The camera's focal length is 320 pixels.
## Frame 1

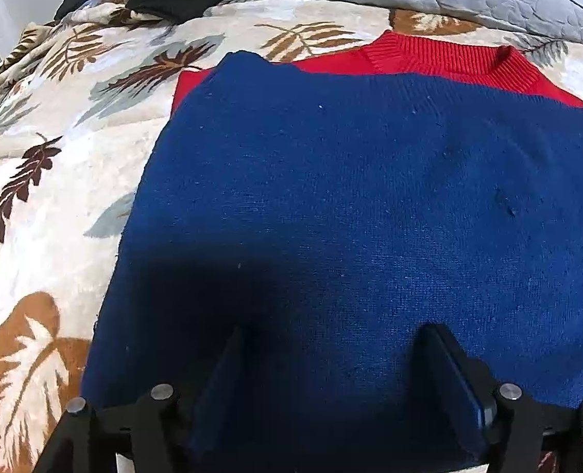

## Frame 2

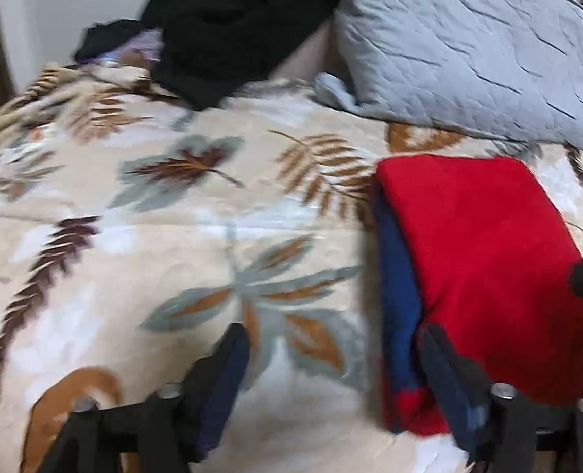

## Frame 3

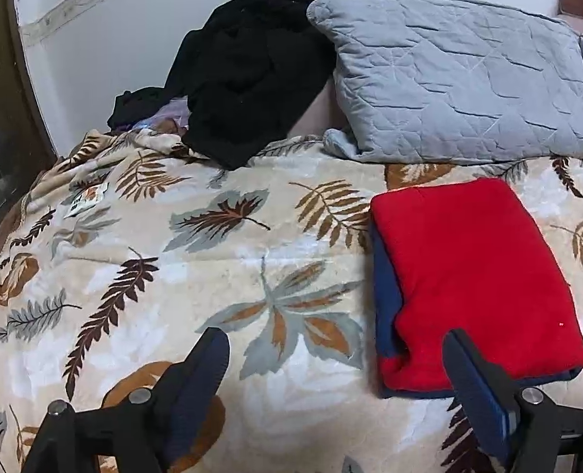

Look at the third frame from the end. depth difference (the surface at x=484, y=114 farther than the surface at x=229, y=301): 45 millimetres
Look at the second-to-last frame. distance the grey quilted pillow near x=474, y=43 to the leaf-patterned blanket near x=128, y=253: 484 millimetres
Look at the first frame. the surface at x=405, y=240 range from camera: 114 millimetres
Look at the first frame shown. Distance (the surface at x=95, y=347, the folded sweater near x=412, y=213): 142 millimetres
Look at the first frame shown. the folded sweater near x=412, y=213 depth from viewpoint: 119 millimetres
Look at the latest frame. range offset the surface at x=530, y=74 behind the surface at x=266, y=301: 79 millimetres
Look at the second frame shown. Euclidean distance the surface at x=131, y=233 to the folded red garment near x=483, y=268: 290 millimetres
